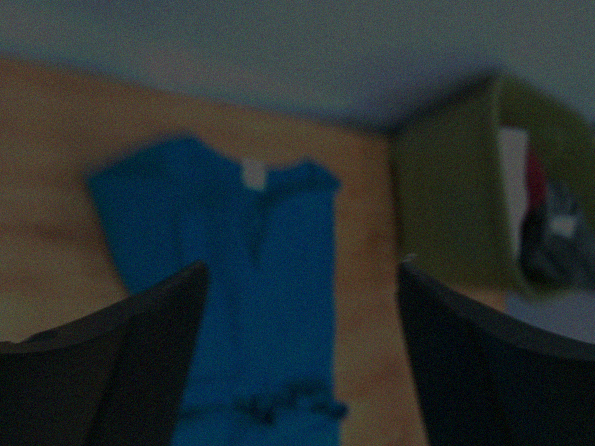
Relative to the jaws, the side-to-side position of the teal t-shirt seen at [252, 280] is 4.8 cm to the left.
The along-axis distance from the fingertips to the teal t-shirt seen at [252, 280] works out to 10.4 cm.
